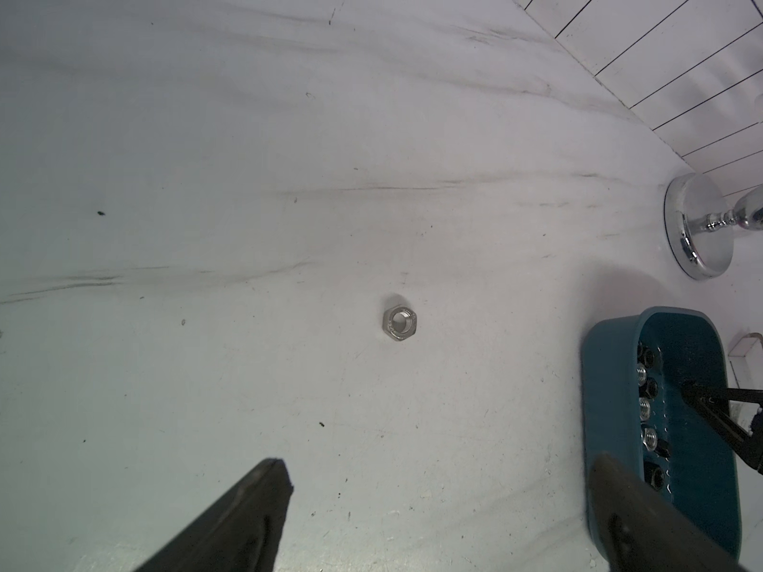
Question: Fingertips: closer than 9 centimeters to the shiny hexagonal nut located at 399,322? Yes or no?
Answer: no

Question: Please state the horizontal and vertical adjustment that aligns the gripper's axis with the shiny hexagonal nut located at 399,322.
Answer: 2.0 centimeters to the left, 4.7 centimeters down

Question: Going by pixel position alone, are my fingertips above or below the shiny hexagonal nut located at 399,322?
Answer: below

